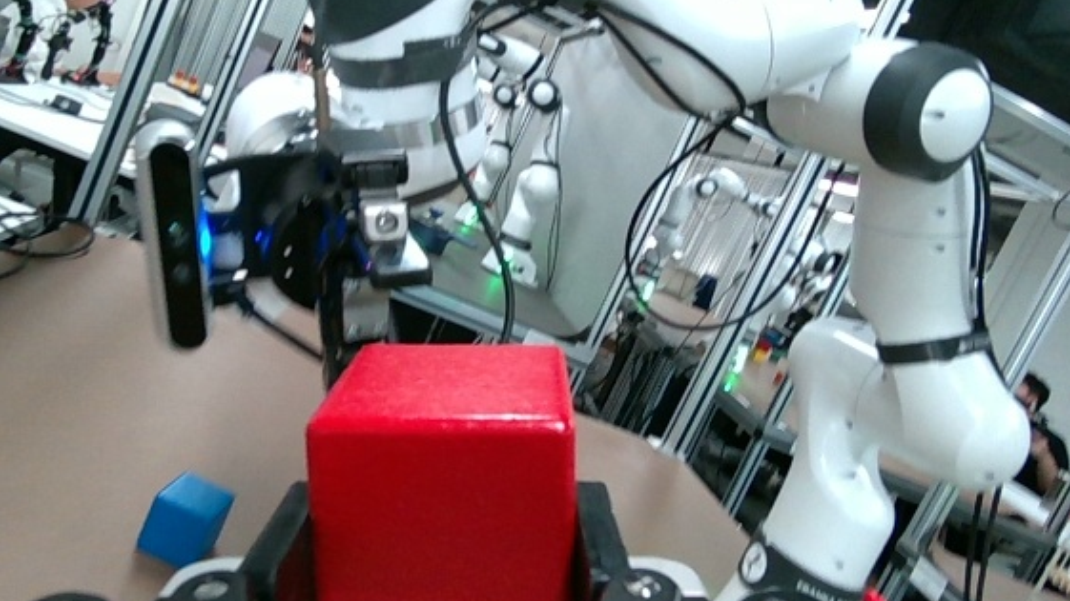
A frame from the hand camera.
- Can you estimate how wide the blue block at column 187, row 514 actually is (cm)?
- 5.5 centimeters
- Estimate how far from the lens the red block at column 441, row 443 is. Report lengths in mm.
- 138 millimeters
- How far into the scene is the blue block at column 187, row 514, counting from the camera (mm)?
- 575 millimeters
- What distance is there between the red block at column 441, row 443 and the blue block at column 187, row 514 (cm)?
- 52.4 centimeters
